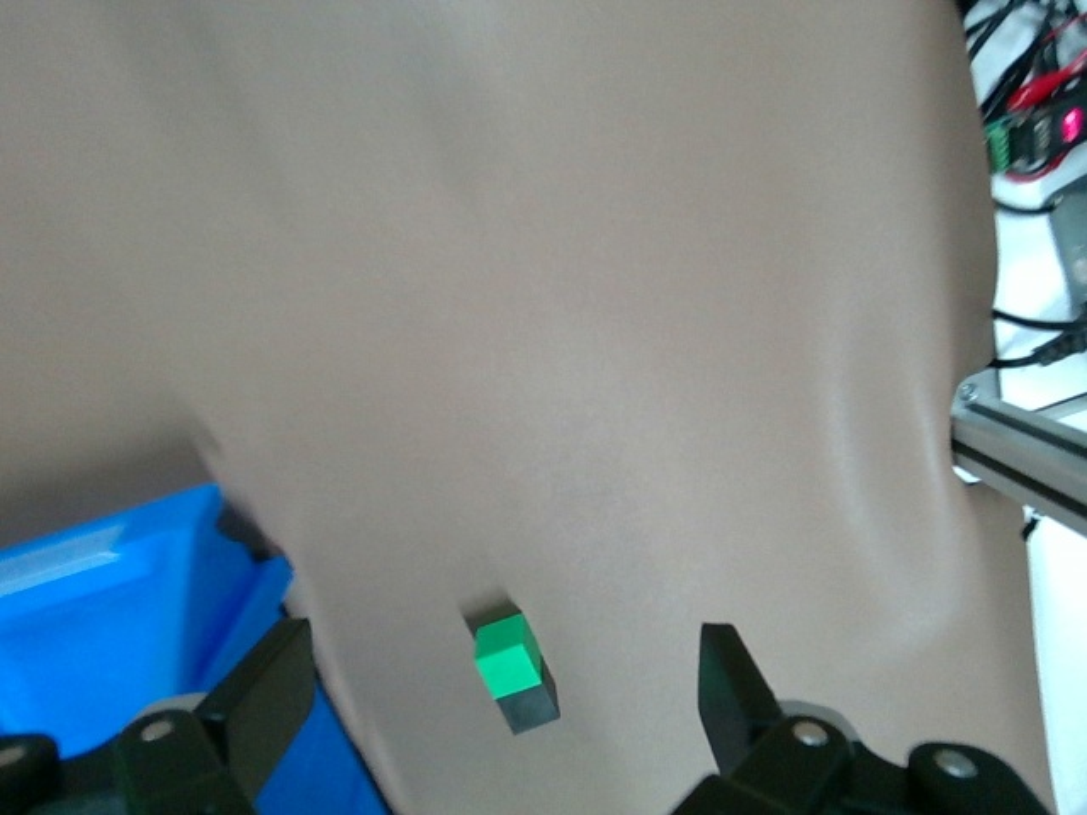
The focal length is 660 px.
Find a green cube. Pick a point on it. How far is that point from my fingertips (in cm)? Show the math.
Where the fingertips would meet: pixel (507, 663), depth ≈ 16.4 cm
Green cube: pixel (506, 649), depth ≈ 42.7 cm
Ahead = object depth − fingertip depth = 42.7 − 16.4 = 26.3 cm
Right of the fingertips ≈ -1.7 cm
Down from the fingertips ≈ 9.0 cm
Distance = √(ahead² + right² + down²) = √(26.3² + (-1.7)² + 9.0²) = 27.8 cm
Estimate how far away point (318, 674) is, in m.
0.467
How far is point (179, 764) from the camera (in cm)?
9.4
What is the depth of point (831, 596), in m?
0.474
